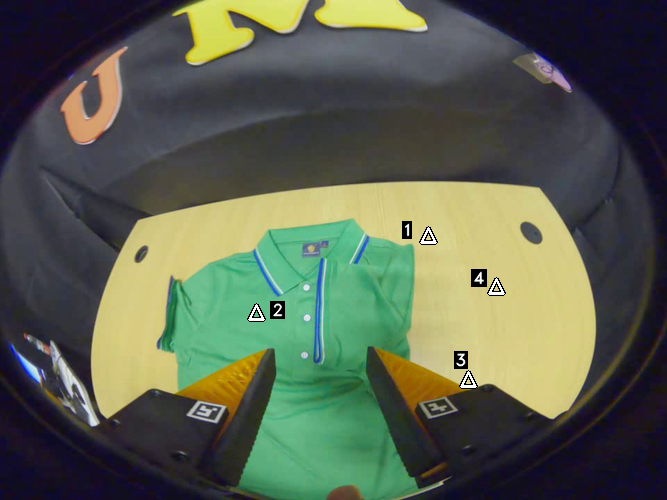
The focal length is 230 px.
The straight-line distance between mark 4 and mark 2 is 35.7 cm.
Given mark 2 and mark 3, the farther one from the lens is mark 2.
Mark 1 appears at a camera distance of 33.9 cm.
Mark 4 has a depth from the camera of 26.5 cm.
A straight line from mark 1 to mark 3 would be 25.2 cm long.
